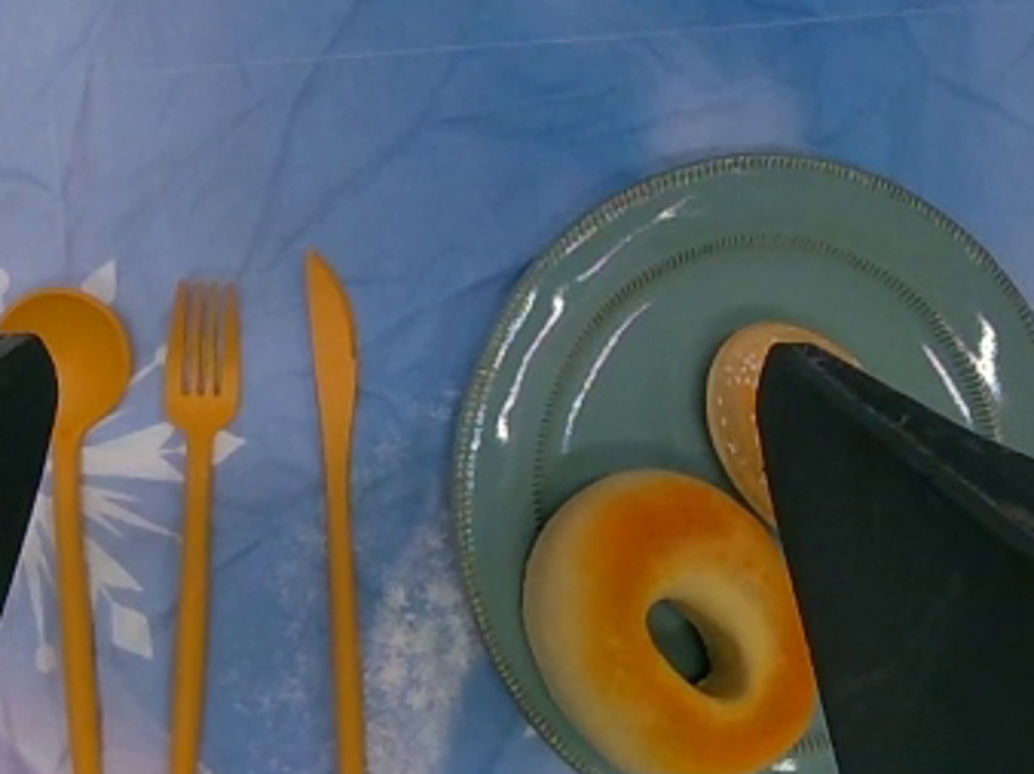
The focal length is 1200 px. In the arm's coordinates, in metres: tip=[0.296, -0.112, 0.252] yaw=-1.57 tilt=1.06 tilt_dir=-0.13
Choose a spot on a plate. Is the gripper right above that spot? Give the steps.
Plate: pixel (588, 390)
Spot straight below the gripper: (265, 400)
Error right in the image ≈ 0.103 m
Error up in the image ≈ 0.004 m
Image right, in the arm's axes = (cos(yaw), sin(yaw)) = (cos(-1.57), sin(-1.57)) = (0.001, -1.000)
Image up, in the arm's axes = (-sin(yaw), cos(yaw)) = (1.000, 0.001)
Move = error right * image right + error up * image up = 0.103 * (0.001, -1.000) + 0.004 * (1.000, 0.001) = (0.004, -0.103) m
Target = tip + move = (0.296, -0.112) + (0.004, -0.103) = (0.300, -0.215) m
Length of the move = sqrt(0.004^2 + (-0.103)^2) = 0.103 m
Lined up (within 0.02 m)? 0.103 >= 0.02, so no
